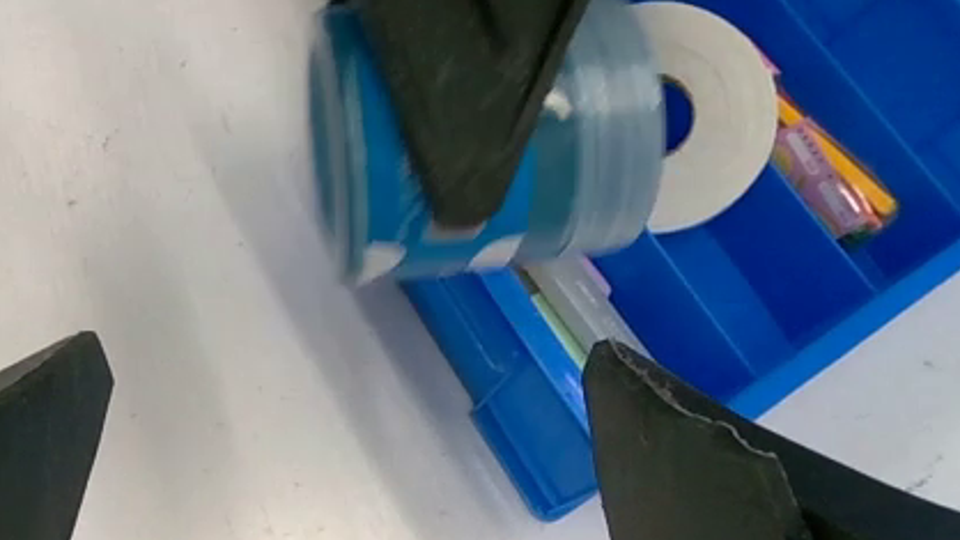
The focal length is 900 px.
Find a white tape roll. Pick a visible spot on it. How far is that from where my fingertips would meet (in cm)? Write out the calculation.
Where the fingertips would meet: at (343, 362), depth ≈ 14.9 cm
White tape roll: at (715, 111), depth ≈ 40.7 cm
Forward = object depth - fingertip depth = 40.7 - 14.9 = 25.8 cm
Right of the fingertips ≈ 15.8 cm
Down from the fingertips ≈ -8.5 cm
Total distance = √(forward² + right² + down²) = √(25.8² + 15.8² + (-8.5)²) = 31.4 cm
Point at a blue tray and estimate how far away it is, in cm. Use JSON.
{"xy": [866, 150], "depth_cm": 45.2}
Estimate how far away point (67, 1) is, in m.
0.420
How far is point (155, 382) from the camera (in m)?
0.351
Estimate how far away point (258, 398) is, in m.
0.360
